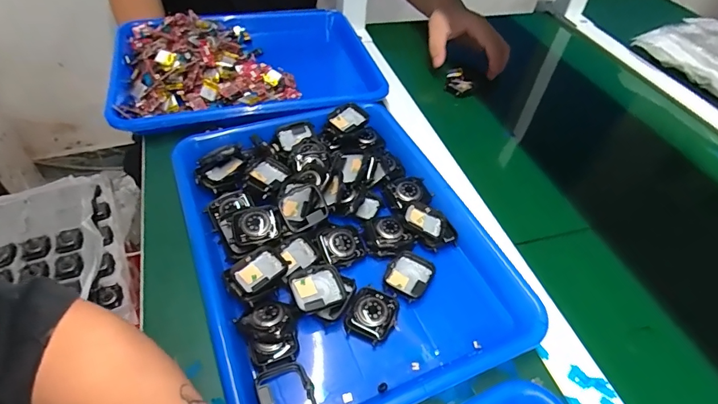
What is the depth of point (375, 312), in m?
0.340
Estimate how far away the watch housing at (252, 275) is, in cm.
35.4
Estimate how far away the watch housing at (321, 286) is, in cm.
34.9
